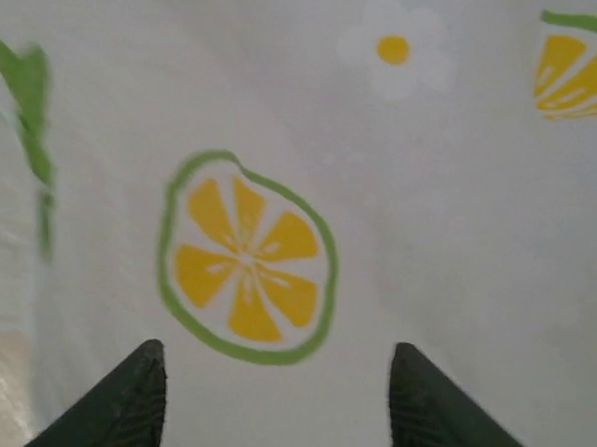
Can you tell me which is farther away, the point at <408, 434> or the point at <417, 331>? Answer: The point at <417, 331> is the more distant one.
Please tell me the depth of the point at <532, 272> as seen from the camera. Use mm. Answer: I'd say 227 millimetres.
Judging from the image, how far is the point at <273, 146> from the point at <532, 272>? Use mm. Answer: It's about 129 millimetres.
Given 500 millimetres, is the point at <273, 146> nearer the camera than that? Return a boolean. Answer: true
